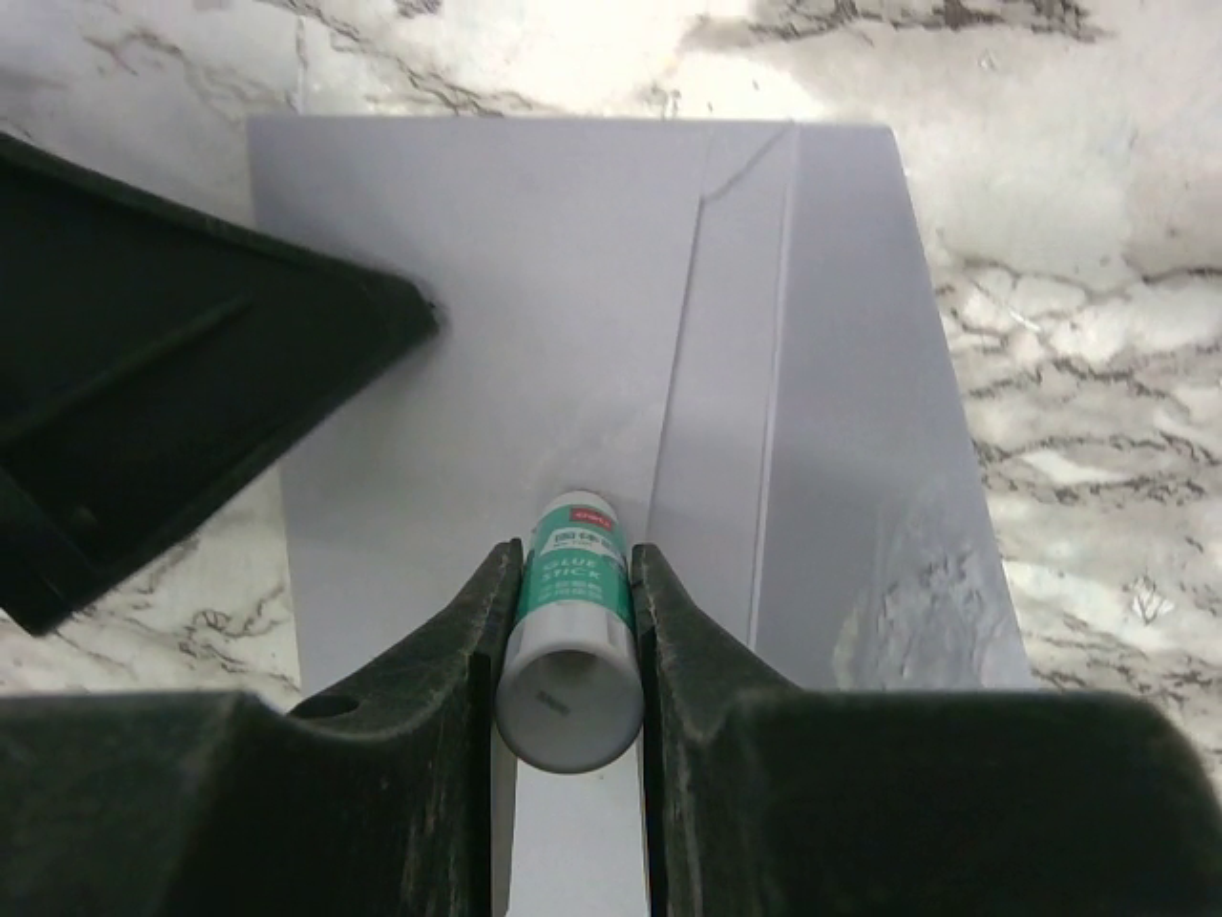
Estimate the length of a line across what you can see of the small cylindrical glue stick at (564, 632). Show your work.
Real size ~ 1.7 cm
Endpoints: (512, 632), (632, 632)
Apparent size = 632 - 512 = 120 px
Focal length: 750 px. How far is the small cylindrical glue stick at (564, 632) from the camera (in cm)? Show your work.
Distance = focal length * real size / apparent size = 750 * 1.7 / 120 = 10.6 cm
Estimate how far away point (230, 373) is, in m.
0.122
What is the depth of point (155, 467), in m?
0.112
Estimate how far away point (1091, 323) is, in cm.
15.0
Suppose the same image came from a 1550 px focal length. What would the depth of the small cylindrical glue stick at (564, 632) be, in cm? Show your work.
Distance = focal length * real size / apparent size = 1550 * 1.7 / 120 = 22.0 cm
